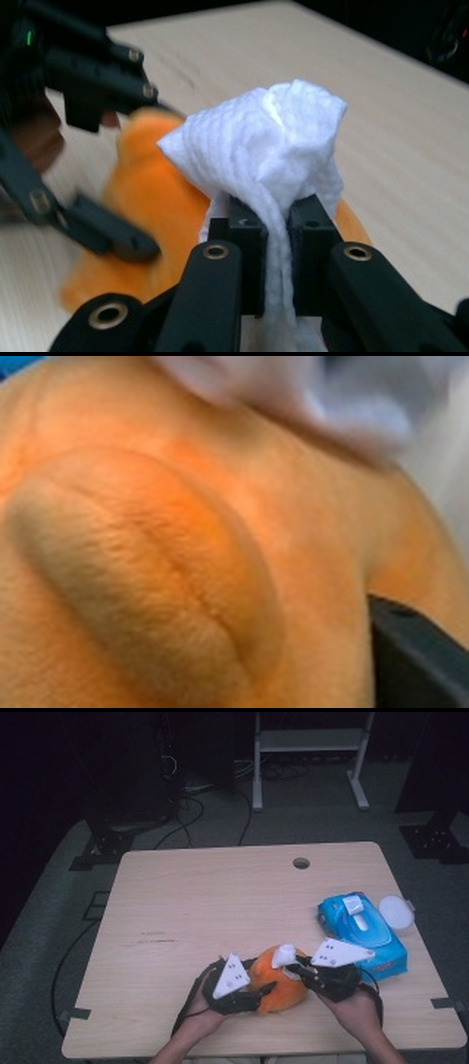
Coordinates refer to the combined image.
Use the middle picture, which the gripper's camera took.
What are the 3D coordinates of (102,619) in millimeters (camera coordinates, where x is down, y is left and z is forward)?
(9, 13, 71)

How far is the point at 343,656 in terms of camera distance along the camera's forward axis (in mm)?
85

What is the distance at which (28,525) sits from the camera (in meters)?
0.074

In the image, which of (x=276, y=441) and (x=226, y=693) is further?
(x=276, y=441)

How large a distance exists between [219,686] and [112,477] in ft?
0.078

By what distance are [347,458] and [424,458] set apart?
202mm

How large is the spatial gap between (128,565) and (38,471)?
0.68 inches

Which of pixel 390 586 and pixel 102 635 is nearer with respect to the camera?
pixel 102 635

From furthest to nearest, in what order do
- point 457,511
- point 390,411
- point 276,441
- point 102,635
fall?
point 457,511, point 390,411, point 276,441, point 102,635

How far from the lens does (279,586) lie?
0.081 m

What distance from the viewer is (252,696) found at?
0.250 feet

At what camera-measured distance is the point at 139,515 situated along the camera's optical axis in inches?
2.85

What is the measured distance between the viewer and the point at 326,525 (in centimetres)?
9.0

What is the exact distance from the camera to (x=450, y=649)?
8.8 centimetres

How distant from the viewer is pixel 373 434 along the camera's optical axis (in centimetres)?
11.9

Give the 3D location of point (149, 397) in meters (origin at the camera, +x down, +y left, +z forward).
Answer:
(-0.016, 0.011, 0.091)

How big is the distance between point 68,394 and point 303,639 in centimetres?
4.2
